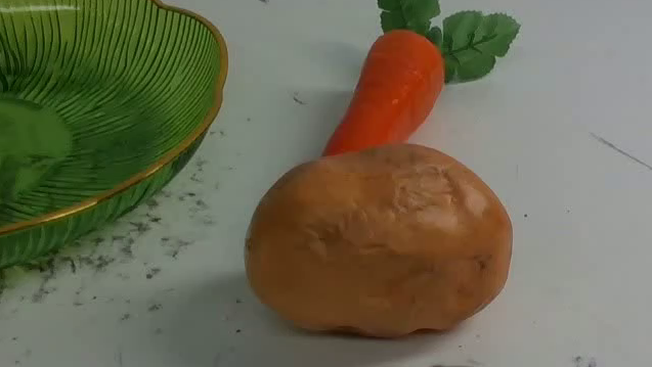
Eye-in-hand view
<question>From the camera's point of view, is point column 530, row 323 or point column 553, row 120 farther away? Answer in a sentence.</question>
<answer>Depth comparison of point column 553, row 120 and point column 530, row 323: the farther is point column 553, row 120.</answer>
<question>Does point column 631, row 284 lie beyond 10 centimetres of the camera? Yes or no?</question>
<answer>yes</answer>
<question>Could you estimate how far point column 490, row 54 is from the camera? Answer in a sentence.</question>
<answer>The distance from the camera to point column 490, row 54 is 49.5 centimetres.</answer>
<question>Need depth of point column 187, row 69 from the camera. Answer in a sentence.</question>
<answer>Point column 187, row 69 sits 45.0 centimetres from the camera.</answer>
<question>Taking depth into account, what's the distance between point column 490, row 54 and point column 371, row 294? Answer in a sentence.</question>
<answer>The 3D distance between point column 490, row 54 and point column 371, row 294 comes to 23.2 centimetres.</answer>
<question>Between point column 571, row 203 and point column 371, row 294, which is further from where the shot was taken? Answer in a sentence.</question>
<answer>From the camera's viewpoint, the farther of point column 371, row 294 and point column 571, row 203 is point column 571, row 203.</answer>
